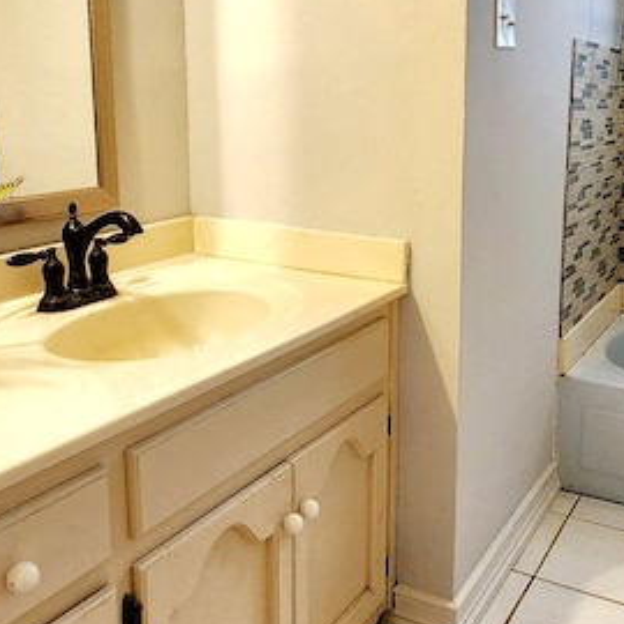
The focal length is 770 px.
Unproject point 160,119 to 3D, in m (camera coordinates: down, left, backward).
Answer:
(-0.42, 0.32, -1.66)

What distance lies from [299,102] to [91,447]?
0.87 meters

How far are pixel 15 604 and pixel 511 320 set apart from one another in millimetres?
1192

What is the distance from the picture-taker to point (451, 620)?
1.65 metres

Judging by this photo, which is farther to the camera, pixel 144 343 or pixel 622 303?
pixel 622 303

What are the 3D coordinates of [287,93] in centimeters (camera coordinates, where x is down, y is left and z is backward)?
(-45, 5, -154)

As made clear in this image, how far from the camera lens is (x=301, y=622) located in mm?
1375

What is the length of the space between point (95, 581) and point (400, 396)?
0.75 metres

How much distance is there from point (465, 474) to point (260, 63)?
950 millimetres

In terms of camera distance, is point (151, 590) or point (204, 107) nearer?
point (151, 590)

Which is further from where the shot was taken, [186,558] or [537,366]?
[537,366]

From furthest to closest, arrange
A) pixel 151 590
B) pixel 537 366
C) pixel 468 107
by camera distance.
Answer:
pixel 537 366, pixel 468 107, pixel 151 590

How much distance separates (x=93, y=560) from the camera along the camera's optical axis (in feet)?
3.16

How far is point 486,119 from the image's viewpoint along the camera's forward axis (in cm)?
145

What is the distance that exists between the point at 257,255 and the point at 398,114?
449 mm

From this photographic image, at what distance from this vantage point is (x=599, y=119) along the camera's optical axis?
2.25m

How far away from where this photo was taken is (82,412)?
937 mm

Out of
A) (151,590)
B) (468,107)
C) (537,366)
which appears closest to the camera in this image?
(151,590)

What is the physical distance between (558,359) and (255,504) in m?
1.22

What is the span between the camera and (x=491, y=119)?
1473 millimetres

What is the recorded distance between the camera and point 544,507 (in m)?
2.11

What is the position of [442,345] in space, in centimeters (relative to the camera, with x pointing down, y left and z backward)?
(6, -26, -150)

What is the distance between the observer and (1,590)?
0.86m
